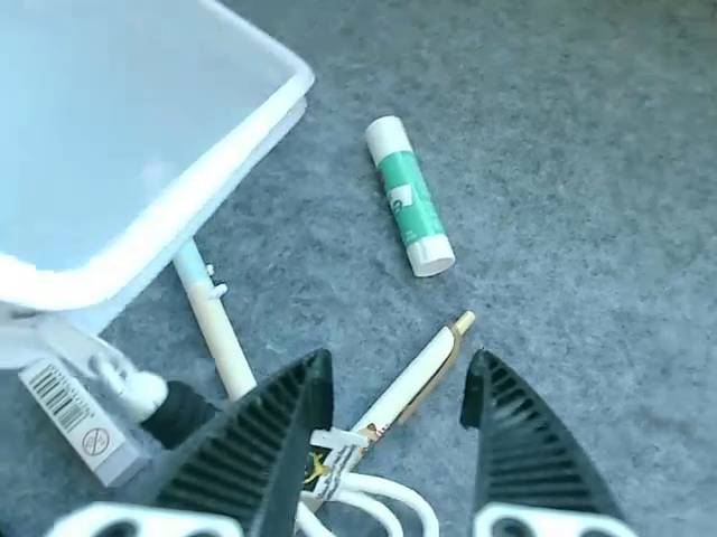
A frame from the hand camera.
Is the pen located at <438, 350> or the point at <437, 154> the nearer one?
the pen located at <438, 350>
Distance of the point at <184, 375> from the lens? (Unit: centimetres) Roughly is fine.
22 centimetres
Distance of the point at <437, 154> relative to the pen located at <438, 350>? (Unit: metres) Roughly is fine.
0.11 metres
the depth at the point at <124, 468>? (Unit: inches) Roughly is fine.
8 inches
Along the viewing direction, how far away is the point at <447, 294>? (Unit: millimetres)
243 millimetres
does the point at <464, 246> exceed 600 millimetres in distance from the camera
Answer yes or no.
no
